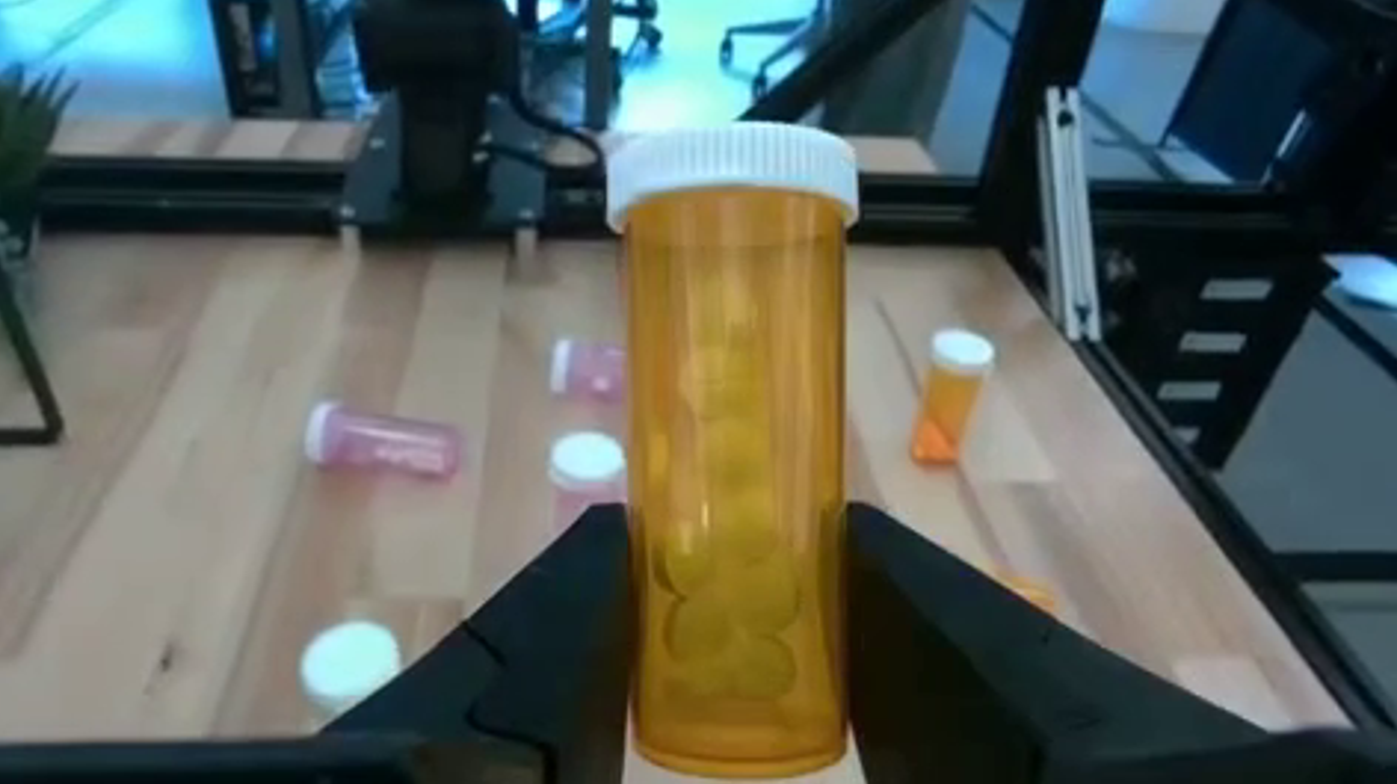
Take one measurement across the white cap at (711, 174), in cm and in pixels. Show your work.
True size ≈ 2.5 cm
Endpoints: (607, 177), (855, 171)
Apparent size = √((855 - 607)² + (177 - 171)²) = 248 px
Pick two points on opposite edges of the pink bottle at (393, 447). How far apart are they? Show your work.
True size ≈ 6.5 cm
Endpoints: (310, 429), (457, 462)
Apparent size = √((457 - 310)² + (462 - 429)²) = 151 px
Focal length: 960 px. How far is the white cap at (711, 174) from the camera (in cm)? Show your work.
Depth = focal length × true size / apparent size = 960 × 2.5 / 248 = 9.7 cm
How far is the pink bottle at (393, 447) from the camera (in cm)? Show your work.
Depth = focal length × true size / apparent size = 960 × 6.5 / 151 = 41.3 cm
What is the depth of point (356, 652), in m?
0.270
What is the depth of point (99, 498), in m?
0.401
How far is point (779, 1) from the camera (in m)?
3.703
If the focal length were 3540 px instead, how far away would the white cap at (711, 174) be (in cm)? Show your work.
Depth = focal length × true size / apparent size = 3540 × 2.5 / 248 = 35.7 cm
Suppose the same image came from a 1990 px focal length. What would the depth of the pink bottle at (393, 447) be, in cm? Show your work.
Depth = focal length × true size / apparent size = 1990 × 6.5 / 151 = 85.7 cm
